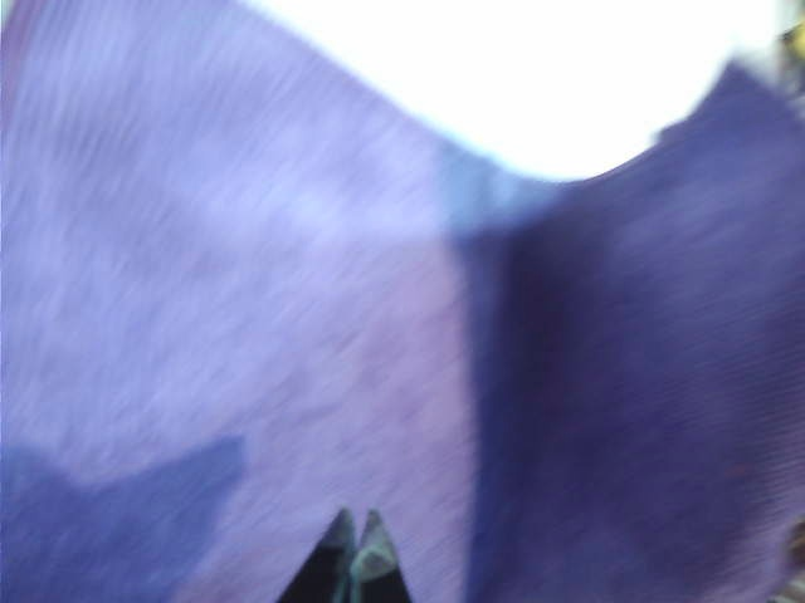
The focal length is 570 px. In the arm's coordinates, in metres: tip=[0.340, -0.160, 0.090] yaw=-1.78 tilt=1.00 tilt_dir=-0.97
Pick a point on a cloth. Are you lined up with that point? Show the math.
Cloth: at (252, 313)
Where the gripper would land, going straight down: (204, 489)
Offset right in the picture ≈ 0.007 m
Offset up in the picture ≈ 0.041 m
Picture right, in the arm's axes = (cos(yaw), sin(yaw)) = (cos(-1.78), sin(-1.78)) = (-0.208, -0.978)
Picture up, in the arm's axes = (-sin(yaw), cos(yaw)) = (0.978, -0.208)
Move = offset right · picture right + offset up · picture up = 0.007 · (-0.208, -0.978) + 0.041 · (0.978, -0.208) = (0.039, -0.015) m
Goal = tip + move = (0.340, -0.160) + (0.039, -0.015) = (0.379, -0.175) m
Length of the move = √(0.039² + (-0.015)²) = 0.042 m
Lined up (within 0.02 m)? 0.042 ≥ 0.02, so no
